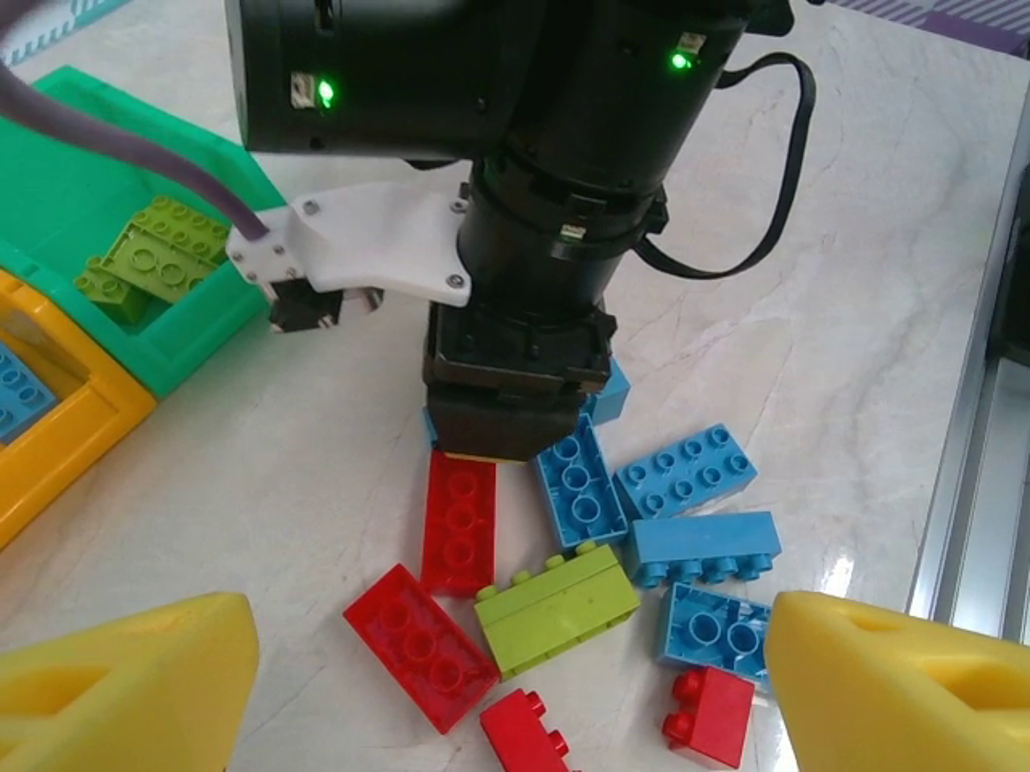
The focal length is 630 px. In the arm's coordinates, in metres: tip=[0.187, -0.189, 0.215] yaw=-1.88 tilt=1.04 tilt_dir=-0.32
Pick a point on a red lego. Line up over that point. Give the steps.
Red lego: at (438, 666)
Going straight down, the gripper lands at: (501, 733)
Error right in the picture ≈ -0.026 m
Error up in the picture ≈ 0.025 m
Picture right, in the arm's axes = (cos(yaw), sin(yaw)) = (cos(-1.88), sin(-1.88)) = (-0.304, -0.953)
Picture up, in the arm's axes = (-sin(yaw), cos(yaw)) = (0.953, -0.304)
Move = error right × picture right + error up × picture up = -0.026 × (-0.304, -0.953) + 0.025 × (0.953, -0.304) = (0.032, 0.017) m
New position = tip + move = (0.187, -0.189) + (0.032, 0.017) = (0.219, -0.172) m
Length of the move = √(0.032² + 0.017²) = 0.036 m
Lined up already (within 0.02 m)? 0.036 ≥ 0.02, so no
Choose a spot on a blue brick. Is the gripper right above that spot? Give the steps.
Blue brick: at (702, 467)
Going straight down, the gripper lands at: (501, 733)
Error right in the picture ≈ 0.099 m
Error up in the picture ≈ 0.115 m
Picture right, in the arm's axes = (cos(yaw), sin(yaw)) = (cos(-1.88), sin(-1.88)) = (-0.304, -0.953)
Picture up, in the arm's axes = (-sin(yaw), cos(yaw)) = (0.953, -0.304)
Move = error right × picture right + error up × picture up = 0.099 × (-0.304, -0.953) + 0.115 × (0.953, -0.304) = (0.079, -0.129) m
New position = tip + move = (0.187, -0.189) + (0.079, -0.129) = (0.266, -0.318) m
Length of the move = √(0.079² + (-0.129)²) = 0.151 m
Lined up (within 0.02 m)? 0.151 ≥ 0.02, so no
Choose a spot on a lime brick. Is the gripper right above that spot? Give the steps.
Lime brick: at (123, 301)
Going straight down, the gripper lands at: (501, 733)
Error right in the picture ≈ -0.210 m
Error up in the picture ≈ 0.212 m
Picture right, in the arm's axes = (cos(yaw), sin(yaw)) = (cos(-1.88), sin(-1.88)) = (-0.304, -0.953)
Picture up, in the arm's axes = (-sin(yaw), cos(yaw)) = (0.953, -0.304)
Move = error right × picture right + error up × picture up = -0.210 × (-0.304, -0.953) + 0.212 × (0.953, -0.304) = (0.266, 0.136) m
New position = tip + move = (0.187, -0.189) + (0.266, 0.136) = (0.453, -0.053) m
Length of the move = √(0.266² + 0.136²) = 0.299 m
Lined up (within 0.02 m)? 0.299 ≥ 0.02, so no
